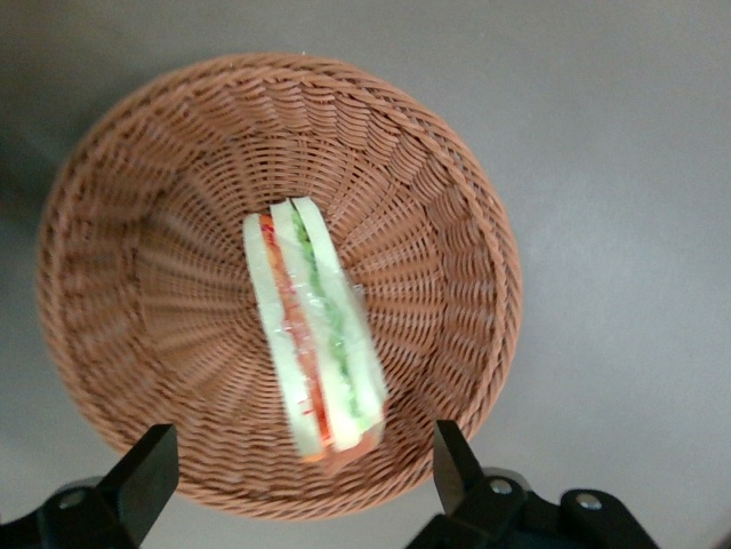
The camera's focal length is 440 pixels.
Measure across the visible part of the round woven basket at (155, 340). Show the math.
Physical span ≈ 28.8 cm
Opposite edges: (75, 148), (484, 419)
Span in pixels = √((484 - 75)² + (419 - 148)²) = 491 px
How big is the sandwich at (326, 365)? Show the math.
Physical span ≈ 15.5 cm
Opposite edges: (283, 201), (352, 460)
Span in pixels = √((352 - 283)² + (460 - 201)²) = 268 px
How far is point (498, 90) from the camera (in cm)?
28.7
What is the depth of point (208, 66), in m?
0.236
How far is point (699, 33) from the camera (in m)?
0.279
